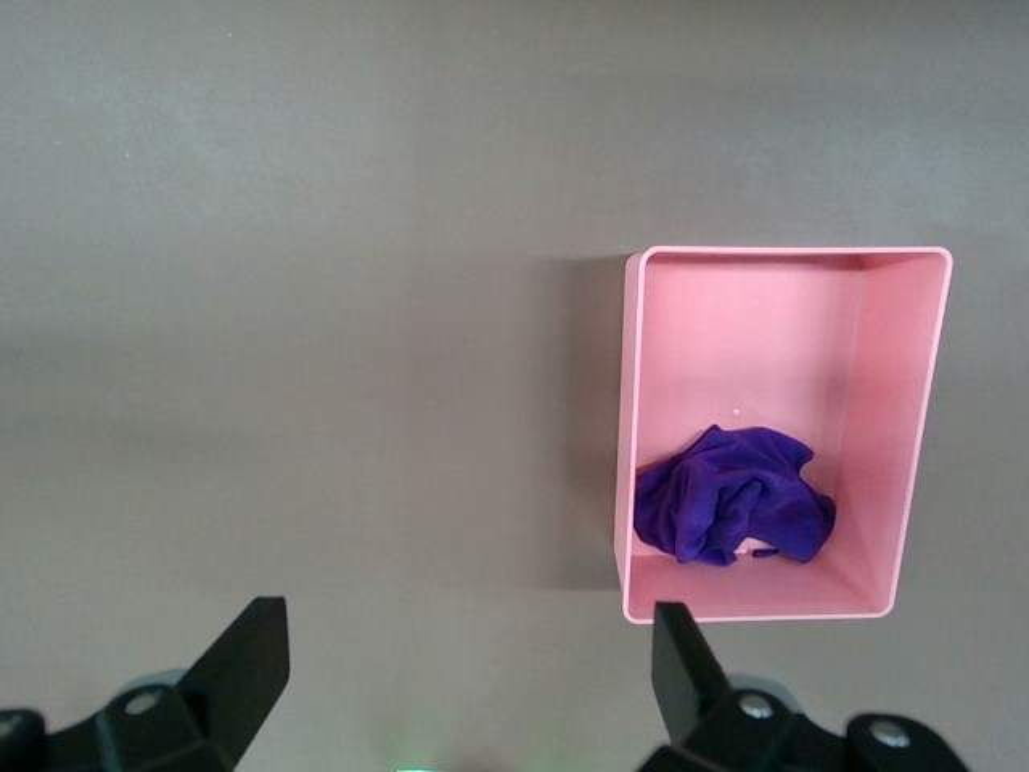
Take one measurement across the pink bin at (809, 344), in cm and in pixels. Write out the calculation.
Actual span: about 33.1 cm
Edges: (774, 618), (788, 250)
Span in the image = sqrt((788 - 774)^2 + (618 - 250)^2) = 368 px
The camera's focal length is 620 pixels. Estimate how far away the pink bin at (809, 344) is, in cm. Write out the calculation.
Distance = focal length * actual span / span in the image = 620 * 33.1 / 368 = 55.8 cm
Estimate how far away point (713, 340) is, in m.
0.582
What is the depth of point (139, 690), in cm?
10.6
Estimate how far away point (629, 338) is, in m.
0.527
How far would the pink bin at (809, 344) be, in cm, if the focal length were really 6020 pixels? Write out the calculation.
Distance = focal length * actual span / span in the image = 6020 * 33.1 / 368 = 541.5 cm
